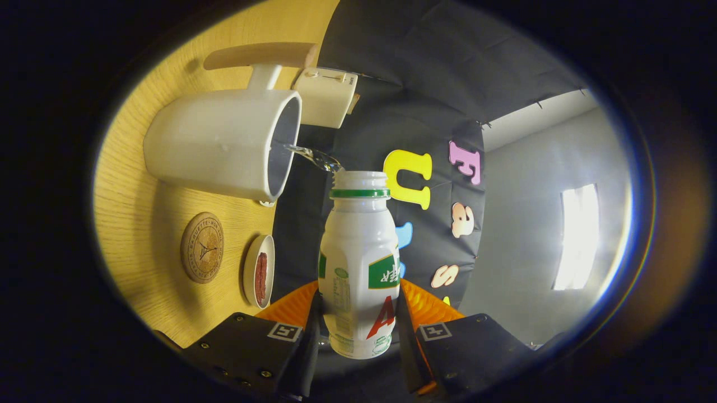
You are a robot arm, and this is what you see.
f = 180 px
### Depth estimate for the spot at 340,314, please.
About 10.3 centimetres

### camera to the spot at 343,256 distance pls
About 9.9 centimetres

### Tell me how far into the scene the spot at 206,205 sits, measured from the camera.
About 17.7 centimetres

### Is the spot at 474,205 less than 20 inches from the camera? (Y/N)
N

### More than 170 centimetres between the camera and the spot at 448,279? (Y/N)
N

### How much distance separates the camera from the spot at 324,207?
About 82.7 centimetres

